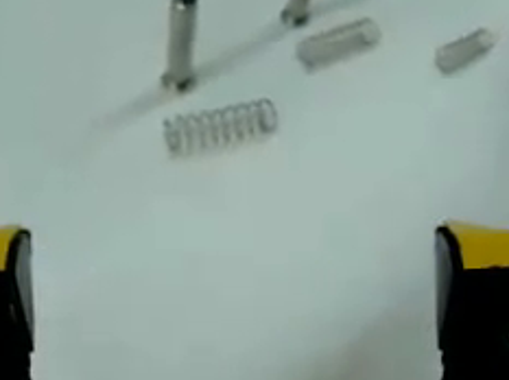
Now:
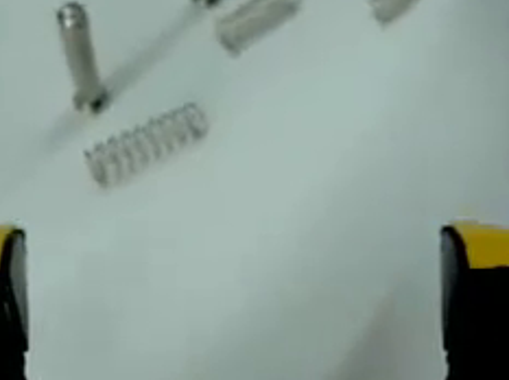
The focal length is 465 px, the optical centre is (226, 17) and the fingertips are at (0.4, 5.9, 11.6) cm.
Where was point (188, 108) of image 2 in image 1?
[263, 102]
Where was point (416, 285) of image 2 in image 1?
[424, 297]
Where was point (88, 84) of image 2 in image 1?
[179, 65]
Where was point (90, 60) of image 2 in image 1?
[188, 44]
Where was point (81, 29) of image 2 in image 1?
[189, 15]
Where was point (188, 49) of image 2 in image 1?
[271, 58]
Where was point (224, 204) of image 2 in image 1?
[276, 192]
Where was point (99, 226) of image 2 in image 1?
[164, 191]
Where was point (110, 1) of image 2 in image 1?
[208, 3]
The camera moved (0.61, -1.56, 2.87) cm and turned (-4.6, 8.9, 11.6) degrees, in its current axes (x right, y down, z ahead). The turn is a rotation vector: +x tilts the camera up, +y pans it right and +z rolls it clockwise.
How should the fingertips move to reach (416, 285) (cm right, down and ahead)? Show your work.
In image 1: (424, 297)
Lens distortion: significant, but it mostly cancels in the depth
With the camera's turn undone = (424, 297) rotated by (4.6, -8.9, -11.6) degrees = (381, 201)
Parallax in y = 201 − 285 = -84 px
Pixels from centre = 201 − 17 = 184 px
Depth = (focal length × move down − pixels from centre × move ahead) / parallax = (465 × (-1.56) − 184 × 2.87) / (-84) = (-725.4 − 528.08) / (-84) = -1253.48 / (-84) = 14.9 cm
Right of the camera ≈ 7.4 cm
Down from the camera ≈ 10.5 cm
From the fingertips = (right, down, depth) − fingertips = (7.4, 10.5, 14.9) − (0.4, 5.9, 11.6) = (7.0, 4.6, 3.3) cm
Would the fingertips close on that exact spot? no
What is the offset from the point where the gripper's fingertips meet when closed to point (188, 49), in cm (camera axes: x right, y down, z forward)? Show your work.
In image 1: (271, 58)
Lens distortion: small
With the camera's turn undone = (271, 58) rotated by (4.6, -8.9, -11.6) degrees = (203, 18)
Parallax in y = 18 − 49 = -31 px
Pixels from centre = 18 − 17 = 1 px
Depth = (focal length × move down − pixels from centre × move ahead) / parallax = (465 × (-1.56) − 1 × 2.87) / (-31) = (-725.4 − 2.87) / (-31) = -728.27 / (-31) = 23.5 cm
Right of the camera = (x − centre x) × depth / focal length = (188 − 226) × 23.5 / 465 = -1.9 cm
Down from the camera = (y − centre y) × depth / focal length = (49 − 17) × 23.5 / 465 = 1.6 cm
From the fingertips = (right, down, depth) − fingertips = (-1.9, 1.6, 23.5) − (0.4, 5.9, 11.6) = (-2.3, -4.3, 11.9) cm
Would the fingertips close on that exact spot? no
